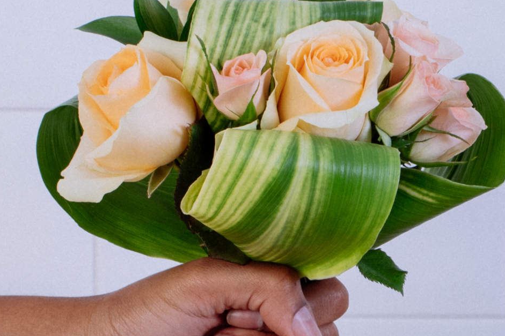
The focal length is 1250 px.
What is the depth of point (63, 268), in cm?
80.5
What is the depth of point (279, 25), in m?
0.561
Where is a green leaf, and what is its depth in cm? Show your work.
Location: (297, 198)
Edges: (189, 189), (391, 202)
Span in pixels = sqrt((391 - 189)^2 + (202 - 189)^2) = 202 px
True span ≈ 8.7 cm
Distance from the camera = focal length * true span / span in pixels = 1250 * 8.7 / 202 = 53.8 cm
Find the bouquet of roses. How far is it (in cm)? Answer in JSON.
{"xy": [271, 162], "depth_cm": 53.1}
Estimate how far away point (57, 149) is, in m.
0.639
